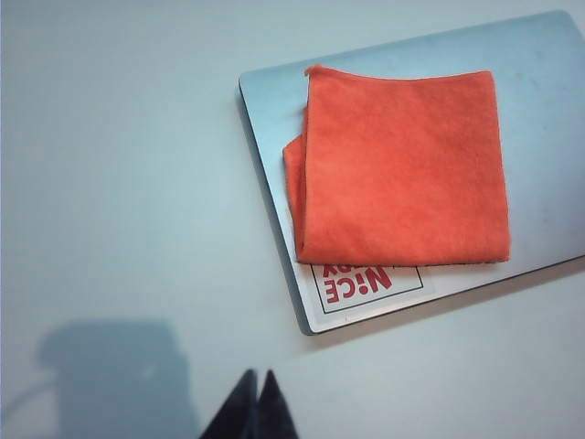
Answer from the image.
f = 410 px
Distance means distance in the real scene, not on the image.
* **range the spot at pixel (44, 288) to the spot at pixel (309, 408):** 21 cm
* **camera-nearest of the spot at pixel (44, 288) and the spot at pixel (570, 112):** The spot at pixel (44, 288)
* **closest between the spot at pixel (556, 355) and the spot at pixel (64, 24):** The spot at pixel (556, 355)
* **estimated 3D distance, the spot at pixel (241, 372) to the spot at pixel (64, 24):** 36 cm
